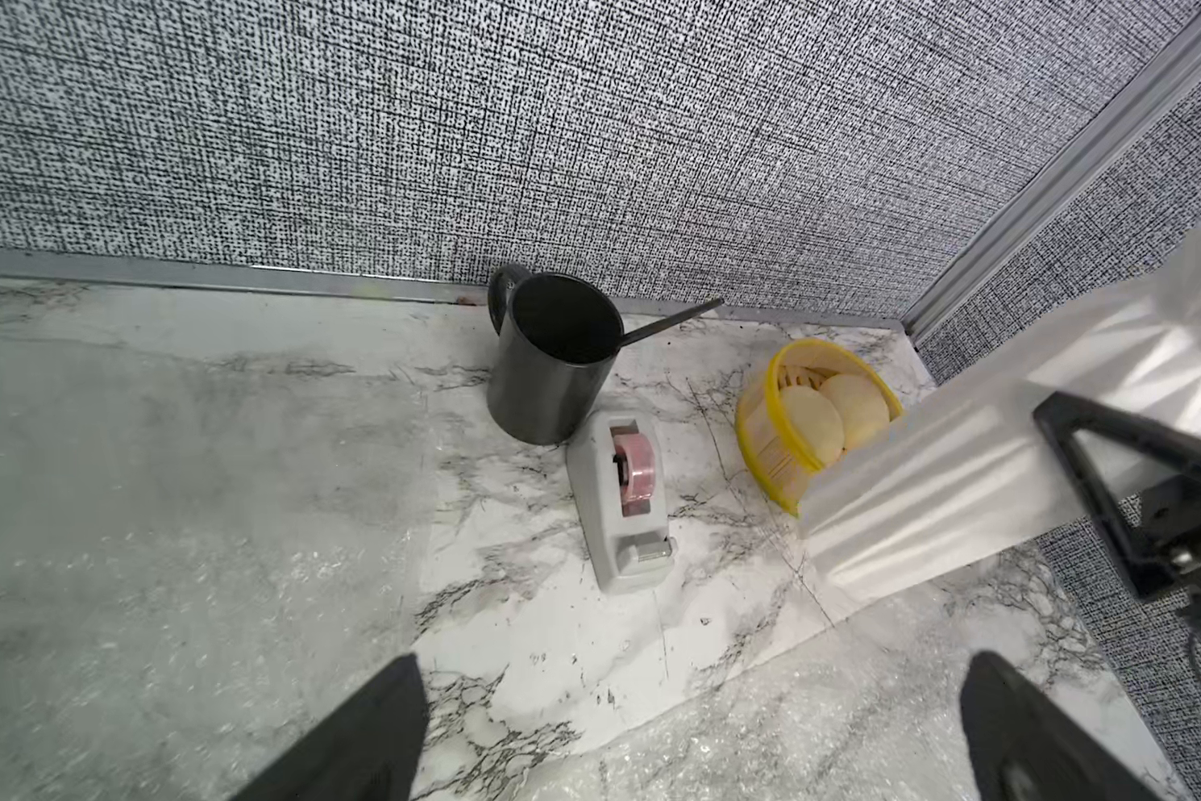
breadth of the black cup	0.082 m
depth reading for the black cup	0.399 m
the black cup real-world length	0.116 m
